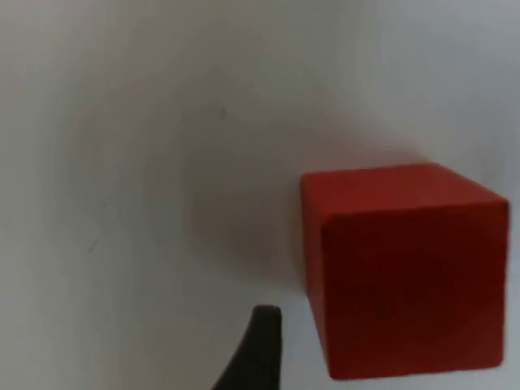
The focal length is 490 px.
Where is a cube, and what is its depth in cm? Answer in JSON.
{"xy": [406, 269], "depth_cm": 13.2}
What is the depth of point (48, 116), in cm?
17.2
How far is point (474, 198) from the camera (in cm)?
13.2
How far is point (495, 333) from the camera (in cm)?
13.7
